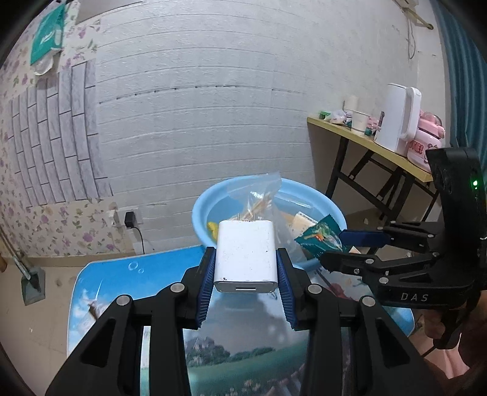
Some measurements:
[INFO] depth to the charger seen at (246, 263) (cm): 10.4
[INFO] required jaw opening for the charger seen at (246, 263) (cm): 3.6
